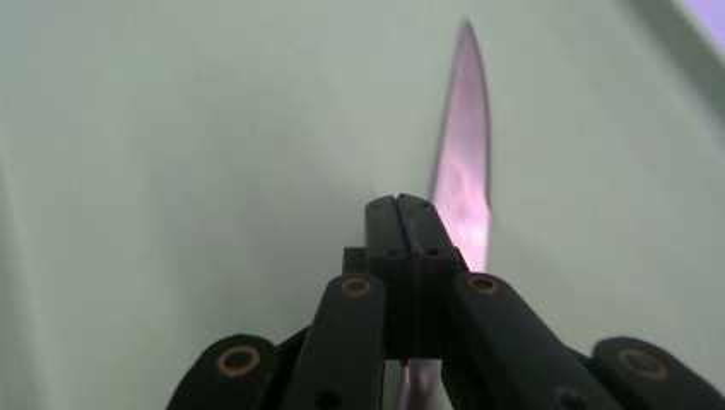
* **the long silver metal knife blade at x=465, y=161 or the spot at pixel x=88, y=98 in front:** long silver metal knife blade at x=465, y=161
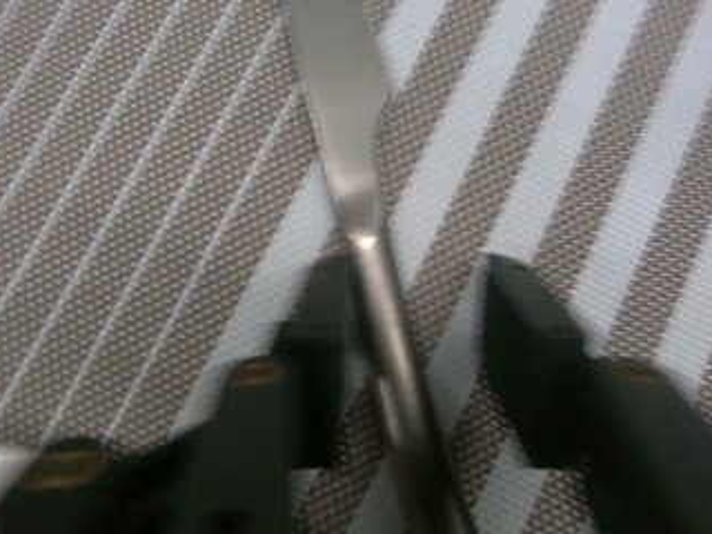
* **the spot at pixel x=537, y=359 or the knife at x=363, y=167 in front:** spot at pixel x=537, y=359
